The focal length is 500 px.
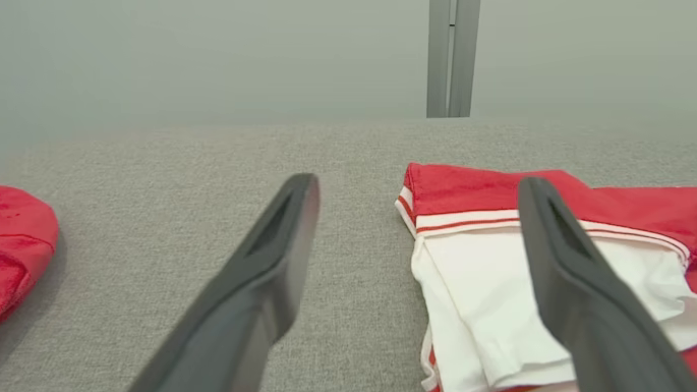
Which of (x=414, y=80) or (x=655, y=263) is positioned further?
(x=414, y=80)

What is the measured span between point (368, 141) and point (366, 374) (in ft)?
0.833

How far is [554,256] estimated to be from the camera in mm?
83

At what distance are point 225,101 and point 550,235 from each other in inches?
31.07

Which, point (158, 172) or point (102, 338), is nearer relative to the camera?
point (102, 338)

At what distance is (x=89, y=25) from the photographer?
76.0cm

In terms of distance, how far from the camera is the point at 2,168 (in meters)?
0.479

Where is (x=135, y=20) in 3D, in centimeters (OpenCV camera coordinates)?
(-31.7, -26.4, 75.6)

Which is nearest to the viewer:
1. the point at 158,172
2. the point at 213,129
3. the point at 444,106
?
the point at 158,172

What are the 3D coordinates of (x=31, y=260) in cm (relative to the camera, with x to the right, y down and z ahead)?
(-17.6, 3.5, 29.2)

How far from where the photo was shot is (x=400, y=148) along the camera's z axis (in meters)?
0.446

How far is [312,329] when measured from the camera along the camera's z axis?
0.274 metres

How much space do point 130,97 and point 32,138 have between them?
0.189 meters

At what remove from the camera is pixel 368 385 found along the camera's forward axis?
0.805 feet

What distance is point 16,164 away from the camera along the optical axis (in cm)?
48.2

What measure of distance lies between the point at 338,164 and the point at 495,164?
0.132 meters

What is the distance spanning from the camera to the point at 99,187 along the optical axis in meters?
0.417

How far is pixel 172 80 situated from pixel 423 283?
66.3cm

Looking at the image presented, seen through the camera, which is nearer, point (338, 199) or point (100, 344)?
point (100, 344)

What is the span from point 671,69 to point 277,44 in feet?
2.183

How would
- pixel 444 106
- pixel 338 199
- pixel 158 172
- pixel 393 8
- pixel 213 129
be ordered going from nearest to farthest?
pixel 338 199
pixel 158 172
pixel 213 129
pixel 393 8
pixel 444 106

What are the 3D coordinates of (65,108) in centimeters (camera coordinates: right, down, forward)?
(-45.4, -14.3, 83.1)

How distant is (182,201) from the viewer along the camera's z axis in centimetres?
38.8
